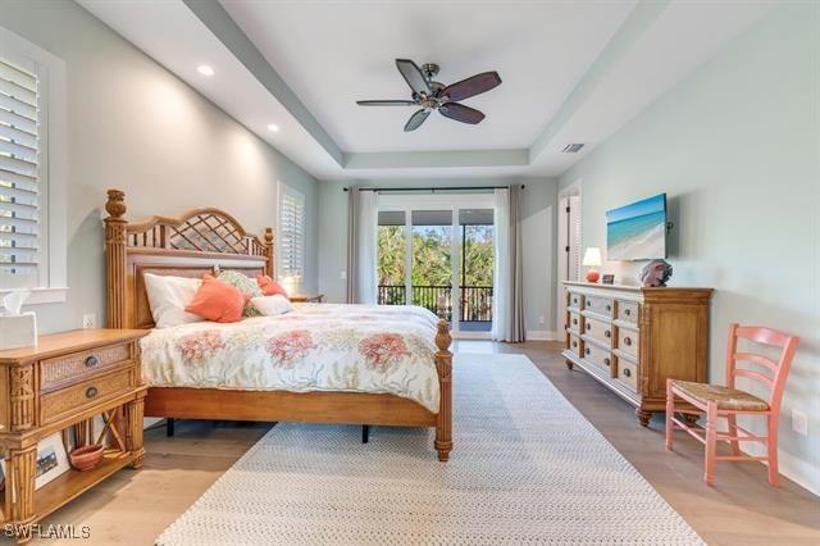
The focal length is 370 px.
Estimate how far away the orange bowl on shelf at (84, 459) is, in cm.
207.2
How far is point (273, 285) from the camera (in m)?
4.004
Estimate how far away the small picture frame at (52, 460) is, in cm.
198.1
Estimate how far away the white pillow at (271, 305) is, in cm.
345.9
